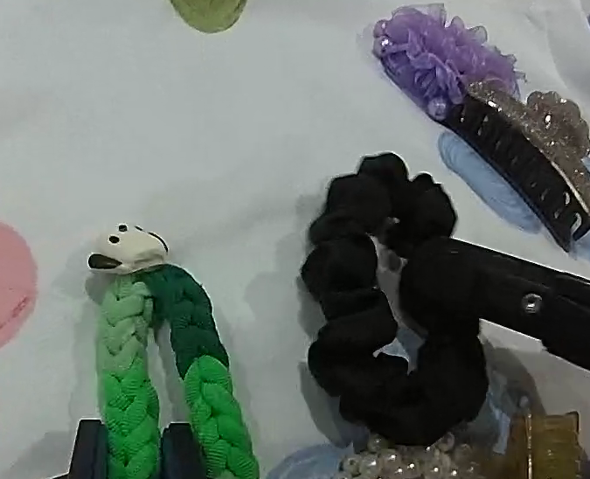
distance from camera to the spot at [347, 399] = 13.1 centimeters
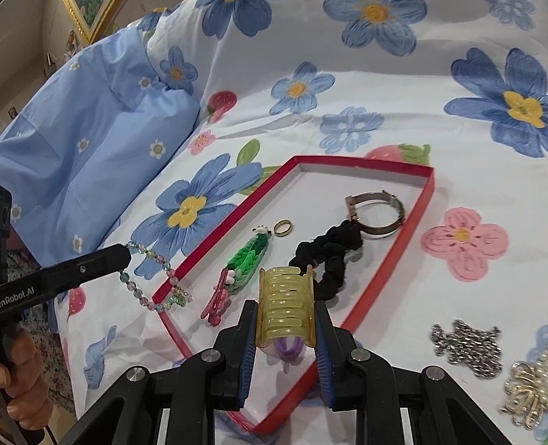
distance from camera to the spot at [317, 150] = 39.1 centimeters
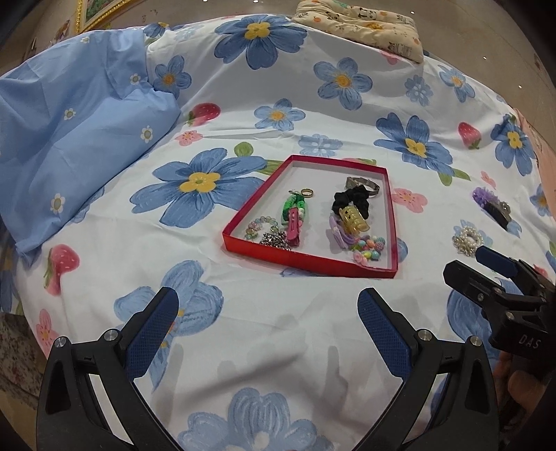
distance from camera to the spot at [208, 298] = 16.1 centimeters
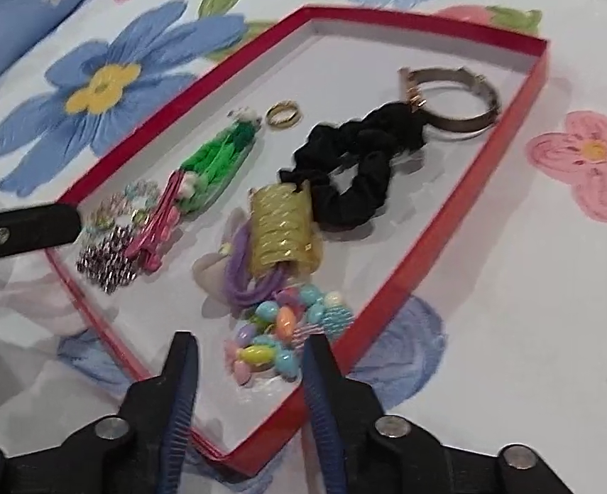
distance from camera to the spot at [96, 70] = 39.5 centimeters
